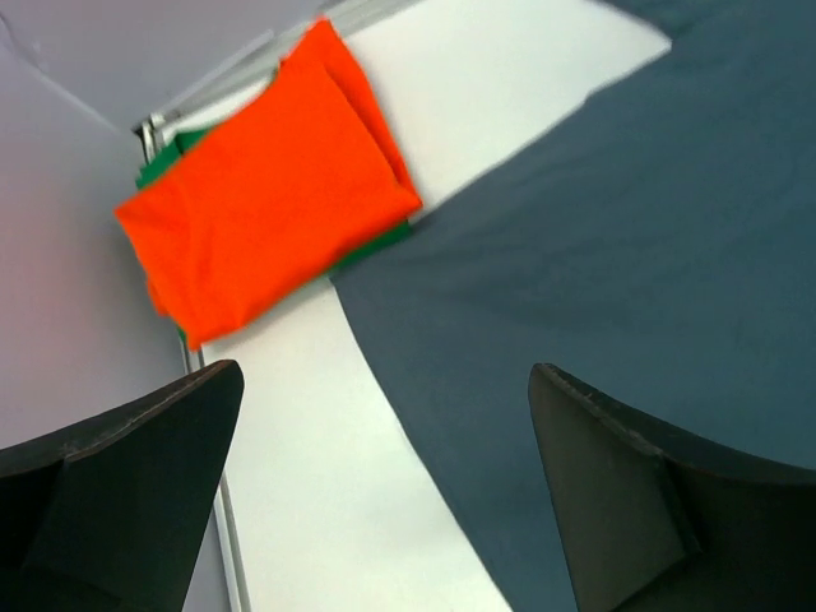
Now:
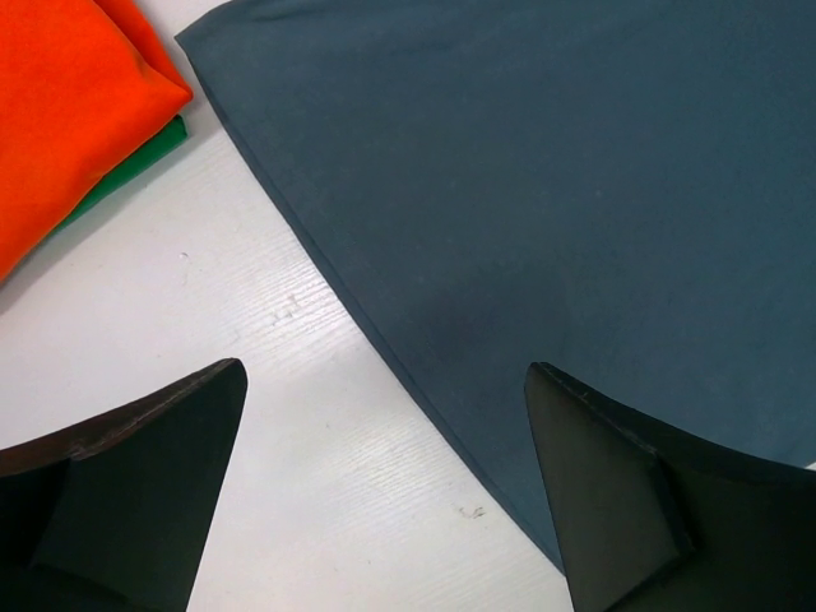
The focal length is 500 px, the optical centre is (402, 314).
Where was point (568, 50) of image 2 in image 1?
[726, 193]
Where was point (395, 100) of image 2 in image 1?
[571, 220]
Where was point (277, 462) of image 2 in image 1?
[425, 496]
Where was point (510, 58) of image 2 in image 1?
[673, 196]
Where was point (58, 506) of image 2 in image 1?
on the gripper
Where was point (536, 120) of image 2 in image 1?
[692, 246]
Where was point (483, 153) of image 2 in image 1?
[642, 268]
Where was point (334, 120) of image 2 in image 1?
[520, 231]
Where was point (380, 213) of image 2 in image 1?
[546, 305]
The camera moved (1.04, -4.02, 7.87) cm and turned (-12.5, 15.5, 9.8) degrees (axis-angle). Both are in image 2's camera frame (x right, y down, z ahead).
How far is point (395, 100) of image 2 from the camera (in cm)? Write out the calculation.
Match in image 1: (571, 220)
Lens distortion: small
Corrected for the turn = (571, 220) rotated by (12.5, -15.5, -9.8) degrees = (409, 91)
Parallax in x = 409 - 395 = 14 px
Pixels from centre = 409 - 402 = 7 px
Depth = (focal length * move right - pixels from centre * move ahead) / parallax = (500 * 1.04 - 7 * 7.87) / 14 = (520 - 55.09) / 14 = 464.91 / 14 = 33.2 cm
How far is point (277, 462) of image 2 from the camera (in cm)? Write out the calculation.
Match in image 1: (425, 496)
Lens distortion: small
Corrected for the turn = (425, 496) rotated by (12.5, -15.5, -9.8) degrees = (311, 387)
Parallax in y = 387 - 462 = -75 px
Pixels from centre = 387 - 314 = 73 px
Depth = (focal length * move down - pixels from centre * move ahead) / parallax = (500 * (-4.02) - 73 * 7.87) / (-75) = (-2010 - 574.51) / (-75) = -2584.51 / (-75) = 34.5 cm
